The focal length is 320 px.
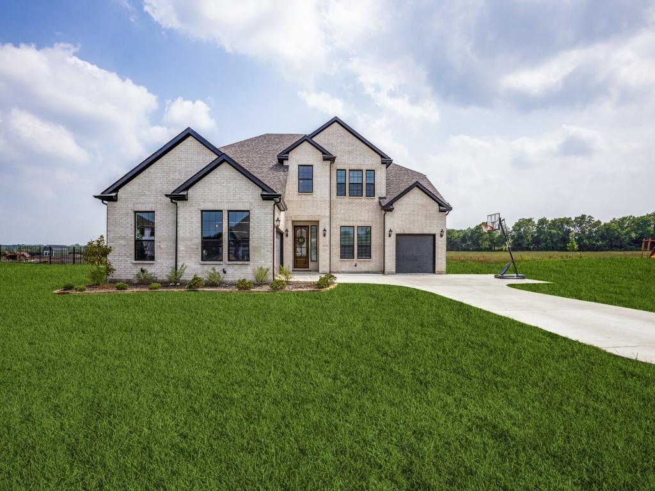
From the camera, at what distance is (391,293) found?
36.6 feet

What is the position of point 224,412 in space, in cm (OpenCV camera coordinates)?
(-116, 189, 361)

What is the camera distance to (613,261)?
838 inches

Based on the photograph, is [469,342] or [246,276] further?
[246,276]

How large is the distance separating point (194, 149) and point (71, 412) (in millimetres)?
13041

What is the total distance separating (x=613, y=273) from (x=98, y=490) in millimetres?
22306

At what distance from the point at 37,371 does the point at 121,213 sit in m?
11.2

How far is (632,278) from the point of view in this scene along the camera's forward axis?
15.3 m

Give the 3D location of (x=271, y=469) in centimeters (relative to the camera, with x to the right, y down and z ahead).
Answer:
(-48, 192, 273)

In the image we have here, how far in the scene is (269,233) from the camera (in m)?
14.0

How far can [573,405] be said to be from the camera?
3809mm

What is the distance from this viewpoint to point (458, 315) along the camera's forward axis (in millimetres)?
7961

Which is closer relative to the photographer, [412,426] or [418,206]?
[412,426]

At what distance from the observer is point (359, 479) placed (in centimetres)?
263

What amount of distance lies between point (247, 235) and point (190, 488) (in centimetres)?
1196

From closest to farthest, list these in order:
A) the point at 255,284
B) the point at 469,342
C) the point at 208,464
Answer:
1. the point at 208,464
2. the point at 469,342
3. the point at 255,284

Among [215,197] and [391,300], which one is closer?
[391,300]

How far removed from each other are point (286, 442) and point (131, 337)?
4.76 metres

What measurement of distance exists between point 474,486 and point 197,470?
7.53 ft

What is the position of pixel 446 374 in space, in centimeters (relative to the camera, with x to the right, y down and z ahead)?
(173, 188, 464)

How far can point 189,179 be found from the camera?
543 inches

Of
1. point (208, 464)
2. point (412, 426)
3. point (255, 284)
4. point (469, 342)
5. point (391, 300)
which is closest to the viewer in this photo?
point (208, 464)

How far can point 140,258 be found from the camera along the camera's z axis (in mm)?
14328
